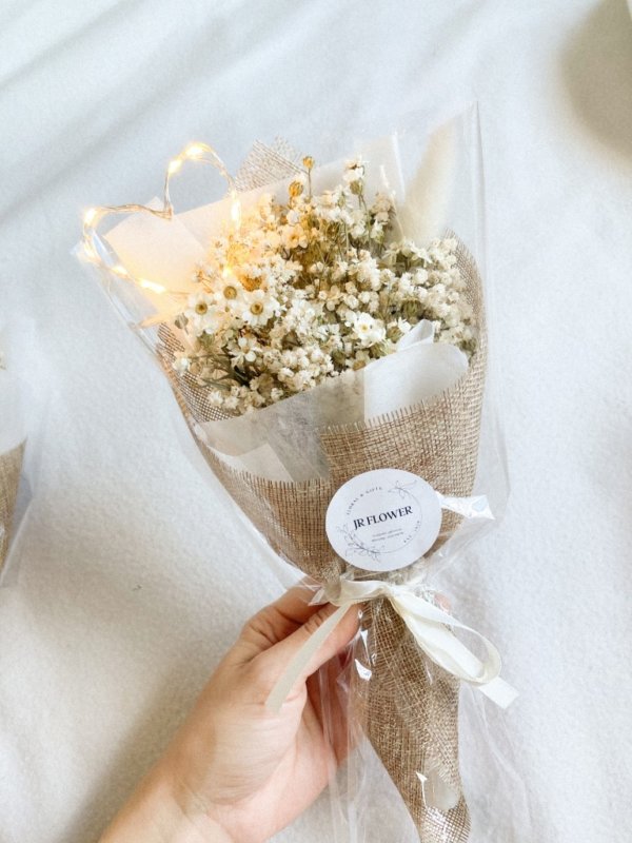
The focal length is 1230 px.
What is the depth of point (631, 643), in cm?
61.0
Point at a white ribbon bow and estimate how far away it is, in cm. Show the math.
Location: (421, 631)
Endpoints: (318, 627), (499, 654)
Span in pixels = √((499 - 318)² + (654 - 627)²) = 183 px
Actual span ≈ 8.1 cm
Distance = focal length · actual span / span in pixels = 1230 · 8.1 / 183 = 54.4 cm
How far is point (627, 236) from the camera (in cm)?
66.9
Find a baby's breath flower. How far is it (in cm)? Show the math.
Location: (314, 293)
Endpoints: (175, 358), (455, 240)
Span in pixels = √((455 - 175)² + (358 - 240)²) = 304 px
Actual span ≈ 12.1 cm
Distance = focal length · actual span / span in pixels = 1230 · 12.1 / 304 = 49.0 cm
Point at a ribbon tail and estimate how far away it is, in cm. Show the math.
Location: (302, 661)
Endpoints: (268, 709), (347, 604)
Span in pixels = √((347 - 268)² + (709 - 604)²) = 131 px
Actual span ≈ 5.8 cm
Distance = focal length · actual span / span in pixels = 1230 · 5.8 / 131 = 54.5 cm
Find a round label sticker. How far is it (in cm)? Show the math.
Location: (383, 520)
Endpoints: (327, 533), (440, 506)
Span in pixels = √((440 - 327)² + (533 - 506)²) = 116 px
Actual span ≈ 4.9 cm
Distance = focal length · actual span / span in pixels = 1230 · 4.9 / 116 = 52.0 cm
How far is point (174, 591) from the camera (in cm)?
66.1
